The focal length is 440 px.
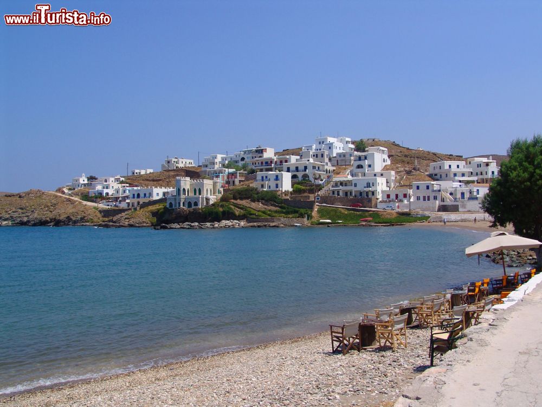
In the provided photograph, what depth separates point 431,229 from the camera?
201ft

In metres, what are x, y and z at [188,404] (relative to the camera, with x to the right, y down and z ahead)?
(-1.77, 4.30, 9.38)

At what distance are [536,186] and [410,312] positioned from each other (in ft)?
38.6

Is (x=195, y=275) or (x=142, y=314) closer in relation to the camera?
(x=142, y=314)

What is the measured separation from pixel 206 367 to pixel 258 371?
2030 mm

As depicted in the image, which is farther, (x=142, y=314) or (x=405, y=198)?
(x=405, y=198)

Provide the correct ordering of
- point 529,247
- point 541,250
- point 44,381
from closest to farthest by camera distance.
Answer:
point 44,381, point 529,247, point 541,250

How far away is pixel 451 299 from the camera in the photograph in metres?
15.3

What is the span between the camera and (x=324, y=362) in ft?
37.3

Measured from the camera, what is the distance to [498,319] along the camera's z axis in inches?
399

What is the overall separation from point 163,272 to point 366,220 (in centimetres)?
4631

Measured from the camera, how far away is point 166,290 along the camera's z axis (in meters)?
25.5

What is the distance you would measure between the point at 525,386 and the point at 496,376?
0.47 m

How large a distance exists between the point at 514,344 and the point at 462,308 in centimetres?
338

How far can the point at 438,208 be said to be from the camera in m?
73.3

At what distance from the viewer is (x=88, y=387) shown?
461 inches

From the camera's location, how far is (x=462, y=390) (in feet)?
22.1

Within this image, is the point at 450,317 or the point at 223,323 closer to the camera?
the point at 450,317

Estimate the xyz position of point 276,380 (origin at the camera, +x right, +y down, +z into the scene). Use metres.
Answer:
(0.12, 4.18, 10.34)

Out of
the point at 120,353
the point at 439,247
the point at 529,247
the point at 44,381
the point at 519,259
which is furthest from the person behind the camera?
the point at 439,247

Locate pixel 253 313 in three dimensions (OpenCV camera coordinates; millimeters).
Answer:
(-756, 4882, 19344)

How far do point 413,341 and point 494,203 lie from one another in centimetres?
1514

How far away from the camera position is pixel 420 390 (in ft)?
22.5
